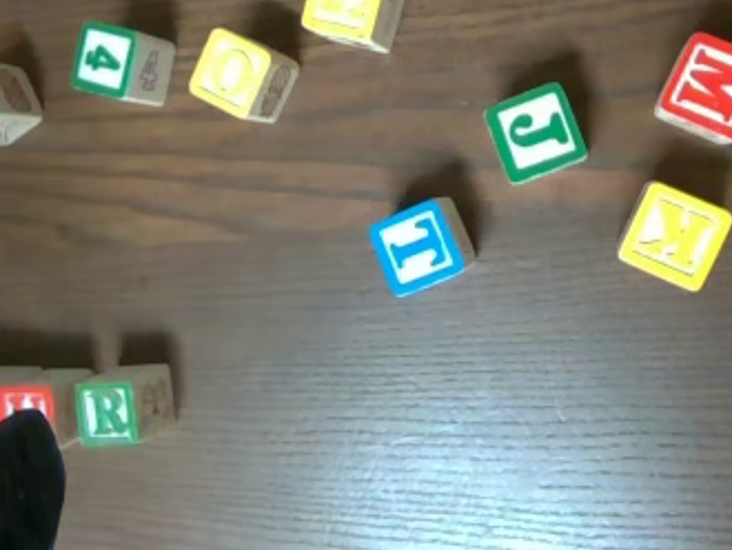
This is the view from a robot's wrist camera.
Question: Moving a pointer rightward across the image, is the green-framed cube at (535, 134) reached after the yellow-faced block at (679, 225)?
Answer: No.

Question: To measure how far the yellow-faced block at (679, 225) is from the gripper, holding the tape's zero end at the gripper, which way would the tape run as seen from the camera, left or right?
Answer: Right.

